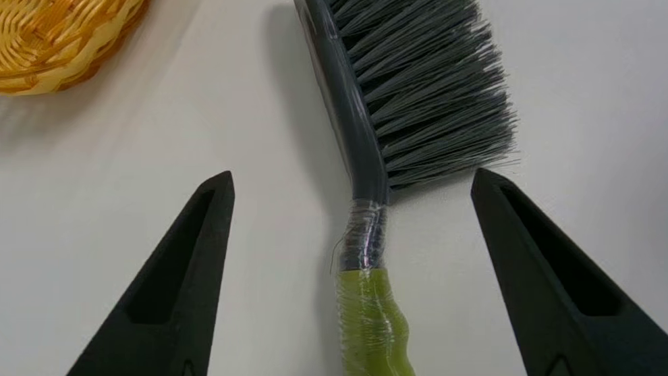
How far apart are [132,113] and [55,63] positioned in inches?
1.79

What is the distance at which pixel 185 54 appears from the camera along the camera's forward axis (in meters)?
0.241

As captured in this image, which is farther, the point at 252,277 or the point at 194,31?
the point at 194,31

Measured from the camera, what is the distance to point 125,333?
0.233 ft

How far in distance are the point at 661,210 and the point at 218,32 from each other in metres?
0.237

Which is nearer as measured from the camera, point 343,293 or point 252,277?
point 343,293

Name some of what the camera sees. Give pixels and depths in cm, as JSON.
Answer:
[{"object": "bristles", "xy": [420, 64], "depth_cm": 19.4}, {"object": "green handle", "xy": [375, 347], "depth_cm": 16.8}]

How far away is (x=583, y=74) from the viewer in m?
0.219

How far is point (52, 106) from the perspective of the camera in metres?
0.238

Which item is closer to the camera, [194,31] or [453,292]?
[453,292]

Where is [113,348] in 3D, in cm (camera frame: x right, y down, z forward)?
(-3.6, 2.6, 6.8)

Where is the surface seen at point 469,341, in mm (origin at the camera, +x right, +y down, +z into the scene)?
(59, 68, 189)

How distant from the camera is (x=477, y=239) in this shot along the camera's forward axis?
0.201 m

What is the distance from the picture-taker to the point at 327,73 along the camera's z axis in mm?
200

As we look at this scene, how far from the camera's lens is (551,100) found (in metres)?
0.217

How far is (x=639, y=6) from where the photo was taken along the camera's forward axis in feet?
0.743

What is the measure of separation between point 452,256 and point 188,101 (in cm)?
15.7

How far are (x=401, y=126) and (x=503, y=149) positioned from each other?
0.164 ft
